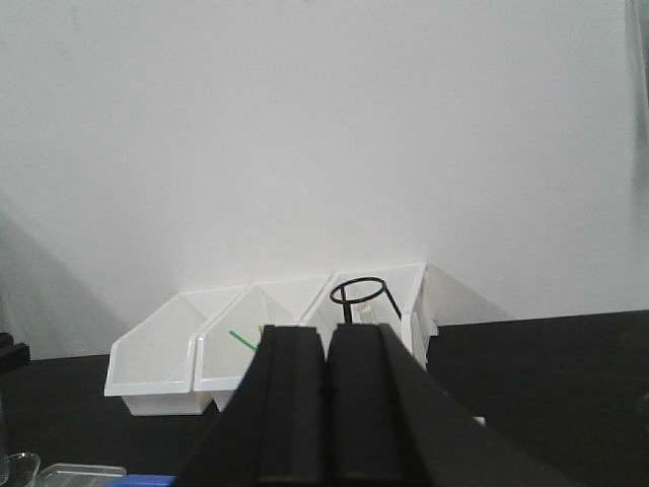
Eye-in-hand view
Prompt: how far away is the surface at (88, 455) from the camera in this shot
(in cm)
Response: 72.1 cm

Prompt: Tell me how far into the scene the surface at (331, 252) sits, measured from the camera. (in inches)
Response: 33.1 in

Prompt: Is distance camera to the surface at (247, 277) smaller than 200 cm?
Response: yes

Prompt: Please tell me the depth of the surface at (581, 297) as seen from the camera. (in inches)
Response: 29.3 in

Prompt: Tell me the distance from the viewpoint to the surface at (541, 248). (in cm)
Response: 73.8 cm

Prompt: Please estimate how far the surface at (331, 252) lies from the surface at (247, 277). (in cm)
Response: 17.1 cm

